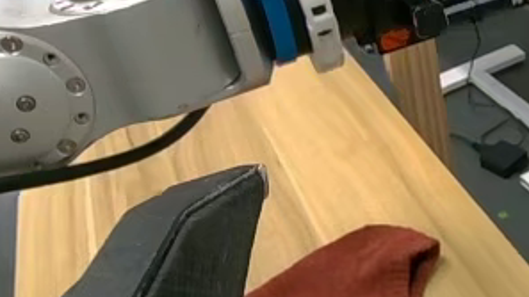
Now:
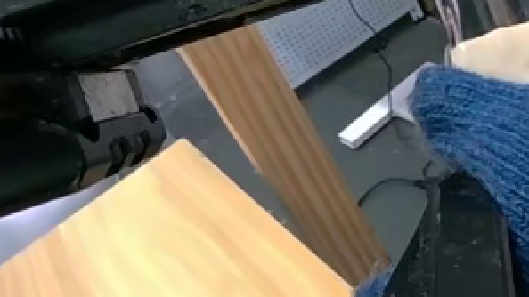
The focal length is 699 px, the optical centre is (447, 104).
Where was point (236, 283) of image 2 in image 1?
[362, 141]
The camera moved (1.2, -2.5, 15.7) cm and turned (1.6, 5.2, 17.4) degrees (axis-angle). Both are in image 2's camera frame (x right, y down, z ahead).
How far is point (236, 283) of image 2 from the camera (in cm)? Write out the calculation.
In image 1: (362, 141)
Lens distortion: small
With the camera's turn undone = (362, 141) rotated by (-1.6, -5.2, -17.4) degrees = (316, 195)
Parallax in y = 195 - 283 = -88 px
Pixels from centre = 195 - 104 = 91 px
Depth = (focal length * move down - pixels from centre * move ahead) / parallax = (699 * (-2.5) - 91 * 15.7) / (-88) = (-1747.5 - 1428.7) / (-88) = -3176.2 / (-88) = 36.1 cm
